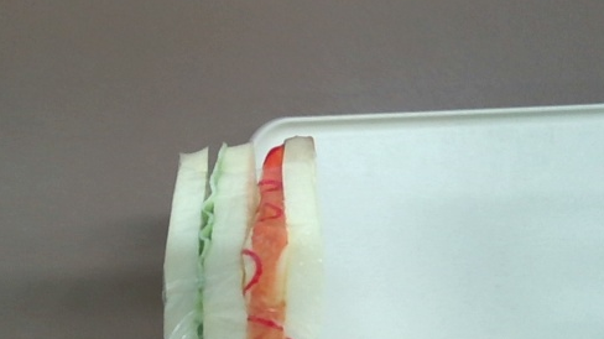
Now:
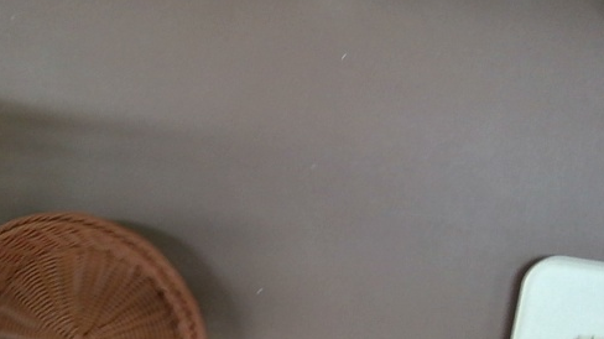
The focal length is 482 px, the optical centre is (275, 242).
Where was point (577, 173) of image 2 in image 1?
[287, 8]
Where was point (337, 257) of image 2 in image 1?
[2, 184]
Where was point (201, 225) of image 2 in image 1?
out of view
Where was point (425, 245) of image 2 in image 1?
[113, 143]
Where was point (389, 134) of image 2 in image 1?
[32, 3]
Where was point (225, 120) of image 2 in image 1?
out of view
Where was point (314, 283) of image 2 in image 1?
out of view
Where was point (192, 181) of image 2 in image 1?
out of view
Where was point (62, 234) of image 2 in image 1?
out of view
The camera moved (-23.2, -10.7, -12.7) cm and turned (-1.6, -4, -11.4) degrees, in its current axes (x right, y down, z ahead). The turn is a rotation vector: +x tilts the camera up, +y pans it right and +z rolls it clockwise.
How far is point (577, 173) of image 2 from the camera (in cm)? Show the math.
Same point in image 1: (287, 8)
Lens distortion: small
Without the rotation = (287, 8) rotated by (1.6, 4, 11.4) degrees = (369, 0)
Disparity in x = 369 - 577 = -208 px
Pixels from centre = 369 - 275 = 94 px
Depth = (focal length * move right - pixels from centre * move ahead) / disparity = (482 * (-23.2) - 94 * (-12.7)) / (-208) = (-11182.4 - (-1193.8)) / (-208) = -9988.6 / (-208) = 48.0 cm
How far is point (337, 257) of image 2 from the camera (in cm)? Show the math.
Same point in image 1: (2, 184)
Lens distortion: small
Without the rotation = (2, 184) rotated by (1.6, 4, 11.4) degrees = (61, 125)
Disparity in x = 61 - 337 = -276 px
Pixels from centre = 61 - 275 = -214 px
Depth = (focal length * move right - pixels from centre * move ahead) / disparity = (482 * (-23.2) - (-214) * (-12.7)) / (-276) = (-11182.4 - 2717.8) / (-276) = -13900.2 / (-276) = 50.4 cm
